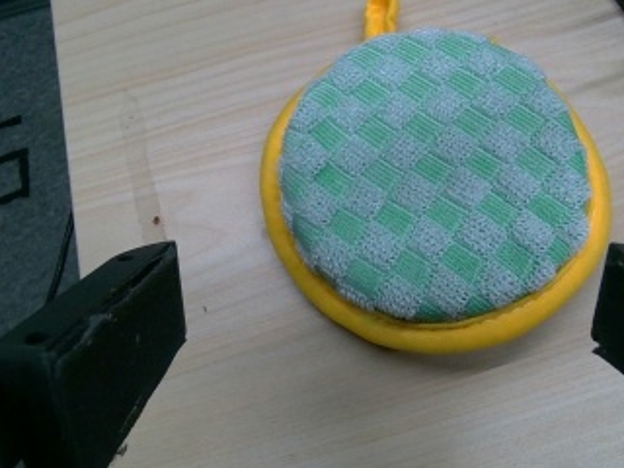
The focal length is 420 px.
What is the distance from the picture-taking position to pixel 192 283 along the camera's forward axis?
0.550 ft

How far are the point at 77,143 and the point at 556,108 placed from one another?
0.194m

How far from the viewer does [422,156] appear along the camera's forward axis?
0.136 meters

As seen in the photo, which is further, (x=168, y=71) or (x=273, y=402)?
(x=168, y=71)

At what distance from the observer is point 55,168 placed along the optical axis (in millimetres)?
964

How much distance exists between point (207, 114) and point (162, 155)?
26 mm

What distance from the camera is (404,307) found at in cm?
12.6

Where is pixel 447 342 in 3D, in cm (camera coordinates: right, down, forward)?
(4.3, 3.4, 13.0)

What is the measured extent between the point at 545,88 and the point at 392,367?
0.358 feet

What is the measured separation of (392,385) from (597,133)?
12.8 cm

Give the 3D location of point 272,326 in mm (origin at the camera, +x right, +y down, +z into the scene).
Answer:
(-14, 34, 158)

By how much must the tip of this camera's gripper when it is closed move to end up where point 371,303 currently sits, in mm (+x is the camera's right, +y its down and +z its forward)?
(-1, 14, 17)

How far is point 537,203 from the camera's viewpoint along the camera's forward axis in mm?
126

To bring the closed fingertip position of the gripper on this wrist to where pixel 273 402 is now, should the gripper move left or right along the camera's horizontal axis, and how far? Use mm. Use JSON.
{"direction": "left", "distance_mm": 33}

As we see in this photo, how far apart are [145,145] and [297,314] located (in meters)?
0.101

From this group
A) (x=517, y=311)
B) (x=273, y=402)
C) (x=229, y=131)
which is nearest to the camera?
(x=517, y=311)

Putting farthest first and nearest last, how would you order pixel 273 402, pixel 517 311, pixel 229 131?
pixel 229 131, pixel 273 402, pixel 517 311

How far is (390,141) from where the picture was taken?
0.139m

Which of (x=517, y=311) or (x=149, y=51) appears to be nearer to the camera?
(x=517, y=311)

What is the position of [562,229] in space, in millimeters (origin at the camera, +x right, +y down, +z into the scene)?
(77, -1, 123)

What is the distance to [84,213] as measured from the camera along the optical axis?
18.4cm

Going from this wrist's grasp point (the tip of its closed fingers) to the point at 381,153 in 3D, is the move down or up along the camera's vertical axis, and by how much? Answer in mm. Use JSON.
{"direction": "up", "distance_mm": 34}

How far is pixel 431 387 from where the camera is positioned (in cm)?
14.3

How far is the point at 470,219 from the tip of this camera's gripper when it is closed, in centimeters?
3.6

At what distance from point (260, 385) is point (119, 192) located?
0.100 metres

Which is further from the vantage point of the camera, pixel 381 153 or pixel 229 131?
pixel 229 131

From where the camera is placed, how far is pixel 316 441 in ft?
0.473
